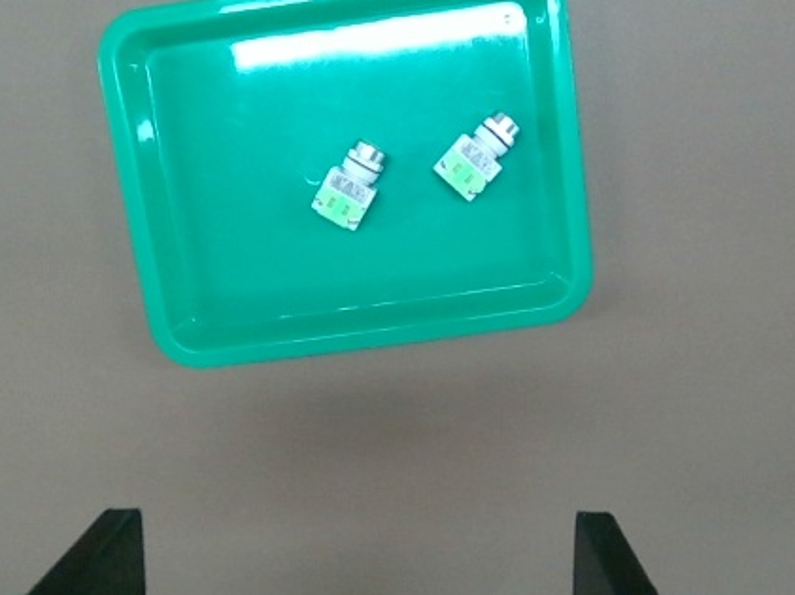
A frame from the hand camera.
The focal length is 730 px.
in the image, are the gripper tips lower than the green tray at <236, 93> Yes
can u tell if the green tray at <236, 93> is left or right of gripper Left
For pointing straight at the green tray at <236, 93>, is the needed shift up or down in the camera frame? Up
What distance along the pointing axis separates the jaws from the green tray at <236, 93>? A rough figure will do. 393 millimeters
